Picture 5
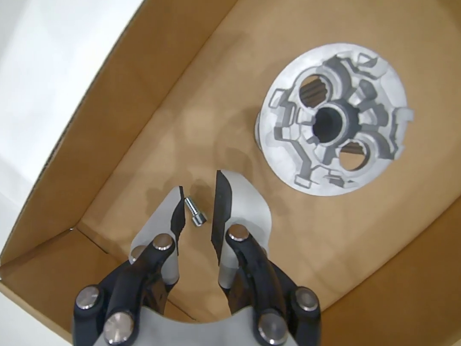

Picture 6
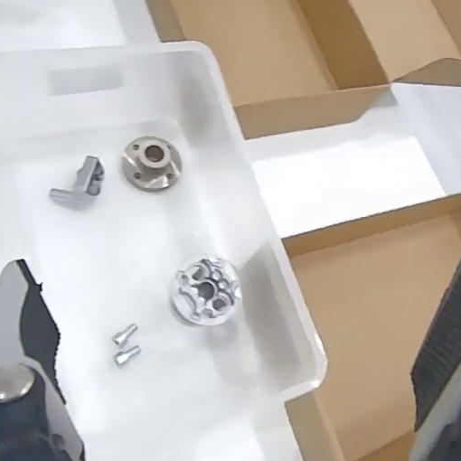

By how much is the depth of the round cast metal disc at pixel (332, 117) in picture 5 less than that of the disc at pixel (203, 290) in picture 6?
31.5 cm
